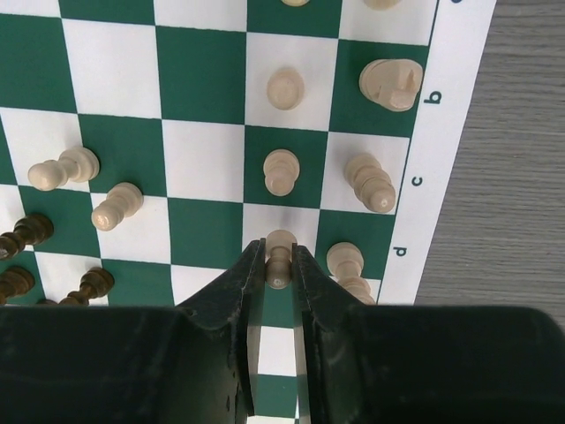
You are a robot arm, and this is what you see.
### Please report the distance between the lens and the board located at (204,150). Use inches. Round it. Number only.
6

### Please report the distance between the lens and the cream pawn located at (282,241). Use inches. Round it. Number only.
6

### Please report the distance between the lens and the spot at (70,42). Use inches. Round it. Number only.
6

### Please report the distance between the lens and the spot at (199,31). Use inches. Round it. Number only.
5

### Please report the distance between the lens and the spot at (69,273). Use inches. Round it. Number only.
7

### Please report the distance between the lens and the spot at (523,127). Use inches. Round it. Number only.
6

